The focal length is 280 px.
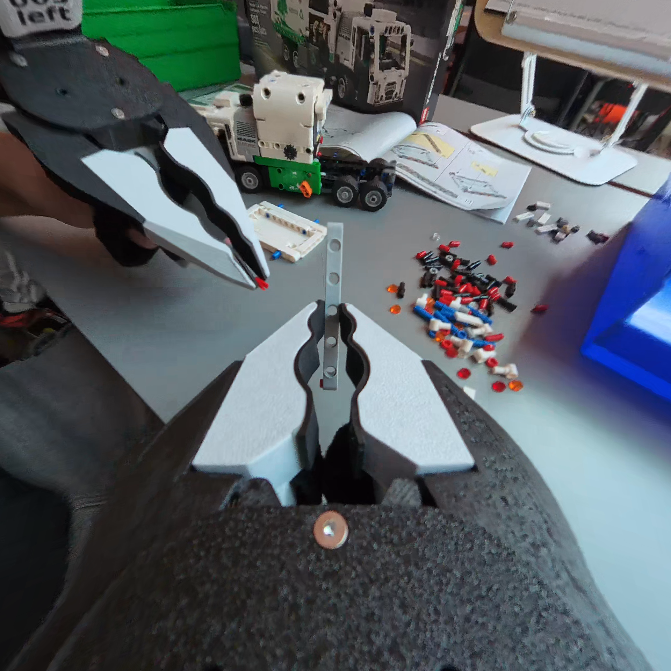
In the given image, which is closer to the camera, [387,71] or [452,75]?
[387,71]

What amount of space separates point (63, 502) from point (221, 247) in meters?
0.295

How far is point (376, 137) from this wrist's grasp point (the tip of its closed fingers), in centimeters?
36.6

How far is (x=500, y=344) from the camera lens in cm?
22.6

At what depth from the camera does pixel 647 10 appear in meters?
0.293

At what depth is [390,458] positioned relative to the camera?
2.61 inches

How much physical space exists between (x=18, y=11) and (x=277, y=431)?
22.3cm

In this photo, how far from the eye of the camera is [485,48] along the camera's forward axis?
1068 millimetres

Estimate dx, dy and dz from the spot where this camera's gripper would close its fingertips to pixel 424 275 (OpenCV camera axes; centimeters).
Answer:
(8.5, -4.2, 11.5)

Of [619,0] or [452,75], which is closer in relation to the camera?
[619,0]

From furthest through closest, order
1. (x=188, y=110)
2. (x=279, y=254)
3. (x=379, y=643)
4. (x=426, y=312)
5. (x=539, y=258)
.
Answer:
(x=539, y=258) > (x=279, y=254) > (x=426, y=312) > (x=188, y=110) > (x=379, y=643)

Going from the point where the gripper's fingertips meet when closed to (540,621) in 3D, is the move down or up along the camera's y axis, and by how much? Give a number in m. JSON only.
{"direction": "down", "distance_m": 0.056}

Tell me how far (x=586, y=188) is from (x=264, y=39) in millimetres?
587

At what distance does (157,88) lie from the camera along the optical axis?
167 mm

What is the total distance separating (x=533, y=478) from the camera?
2.41 inches

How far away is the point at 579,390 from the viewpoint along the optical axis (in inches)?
8.08

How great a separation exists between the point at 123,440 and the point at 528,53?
722 mm

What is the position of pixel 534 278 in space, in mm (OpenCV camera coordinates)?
(193, -56, 274)

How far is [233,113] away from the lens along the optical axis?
276mm

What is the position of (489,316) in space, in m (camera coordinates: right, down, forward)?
(0.132, -0.016, 0.241)

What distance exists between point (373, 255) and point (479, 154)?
291mm

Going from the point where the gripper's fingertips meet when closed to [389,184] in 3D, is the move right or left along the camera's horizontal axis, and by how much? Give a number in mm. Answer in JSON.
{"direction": "right", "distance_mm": 61}

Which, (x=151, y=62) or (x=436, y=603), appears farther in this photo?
(x=151, y=62)

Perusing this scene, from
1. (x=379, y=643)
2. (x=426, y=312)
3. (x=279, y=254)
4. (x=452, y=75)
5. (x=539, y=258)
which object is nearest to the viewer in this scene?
(x=379, y=643)

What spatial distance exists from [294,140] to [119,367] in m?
0.254

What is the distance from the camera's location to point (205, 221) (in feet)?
0.627

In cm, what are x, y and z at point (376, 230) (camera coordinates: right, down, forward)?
(4.4, -11.4, 30.4)
